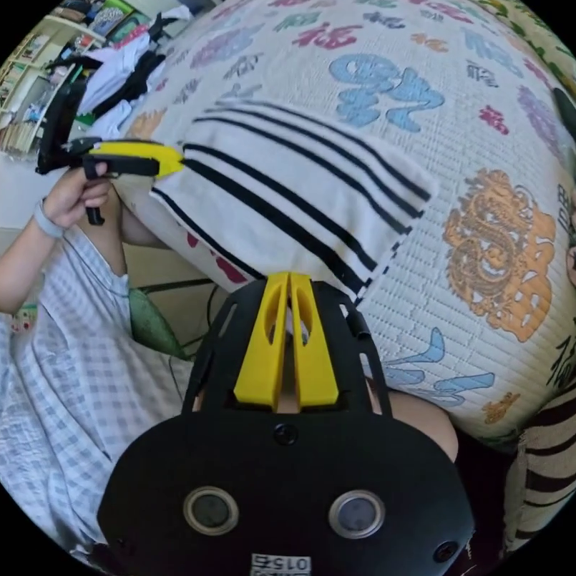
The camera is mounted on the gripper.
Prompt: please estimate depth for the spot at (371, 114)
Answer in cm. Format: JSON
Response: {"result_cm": 17.6}

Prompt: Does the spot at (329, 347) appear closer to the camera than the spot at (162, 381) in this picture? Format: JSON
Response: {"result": true}

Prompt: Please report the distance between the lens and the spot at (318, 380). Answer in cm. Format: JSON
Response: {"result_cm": 6.5}

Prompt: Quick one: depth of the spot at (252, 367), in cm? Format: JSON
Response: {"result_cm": 6.9}

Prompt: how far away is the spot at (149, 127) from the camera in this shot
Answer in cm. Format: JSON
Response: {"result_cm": 30.9}

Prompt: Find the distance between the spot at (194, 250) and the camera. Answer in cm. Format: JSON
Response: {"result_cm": 28.9}

